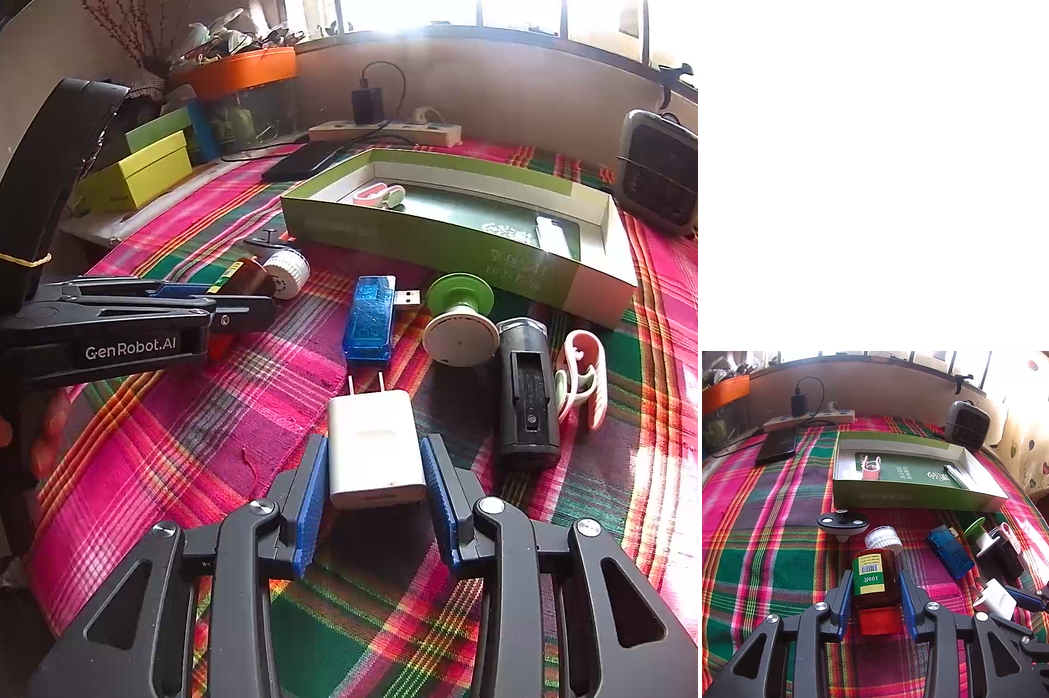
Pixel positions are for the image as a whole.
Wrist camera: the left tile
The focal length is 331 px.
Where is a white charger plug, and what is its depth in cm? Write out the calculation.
Location: (375, 446)
Edge pixels: (328, 446), (417, 435)
Apparent size = sqrt((417 - 328)^2 + (446 - 435)^2) = 90 px
True size: about 3.2 cm
Depth = focal length * true size / apparent size = 331 * 3.2 / 90 = 11.8 cm
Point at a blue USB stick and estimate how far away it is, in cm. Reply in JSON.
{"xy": [369, 322], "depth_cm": 15.8}
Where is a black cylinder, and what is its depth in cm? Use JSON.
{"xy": [528, 392], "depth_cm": 11.9}
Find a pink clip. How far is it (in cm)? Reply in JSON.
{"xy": [584, 371], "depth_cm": 13.4}
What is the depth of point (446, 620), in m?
0.086
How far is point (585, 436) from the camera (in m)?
0.124
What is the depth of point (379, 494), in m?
0.104
